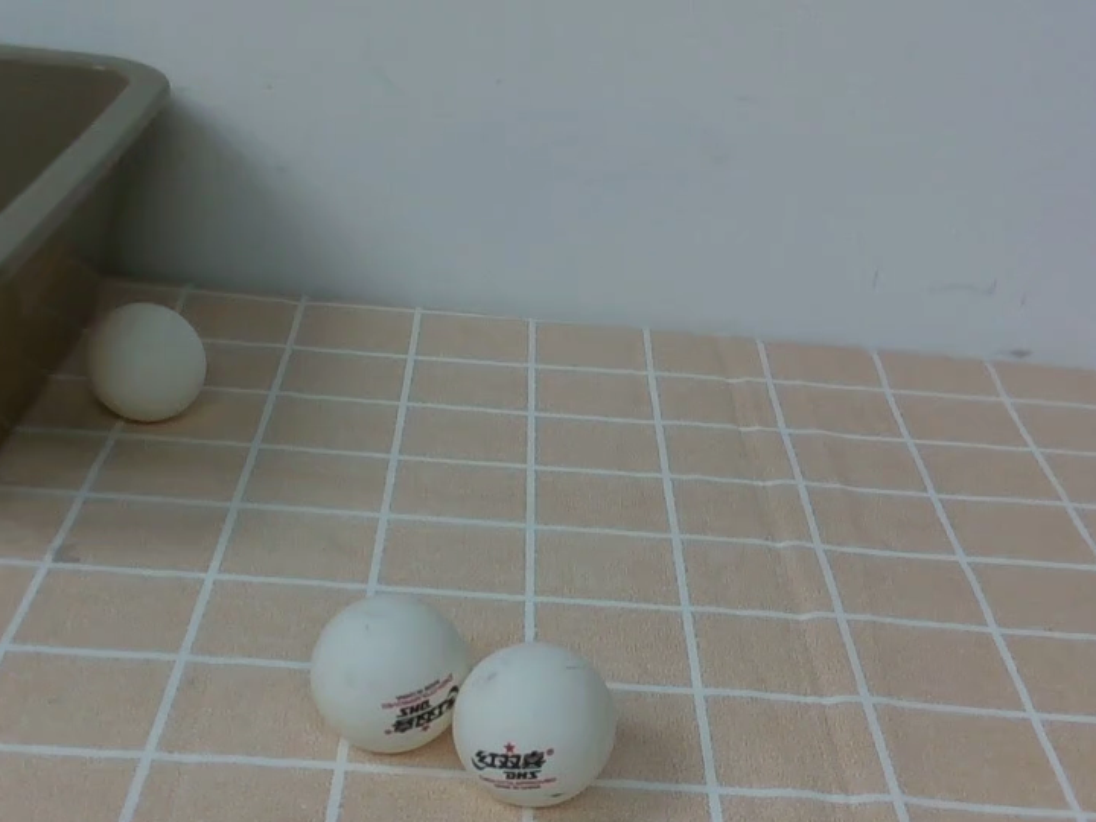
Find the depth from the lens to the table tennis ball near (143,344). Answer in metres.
About 0.463 m.
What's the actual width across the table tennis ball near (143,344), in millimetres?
My estimate is 38 mm.
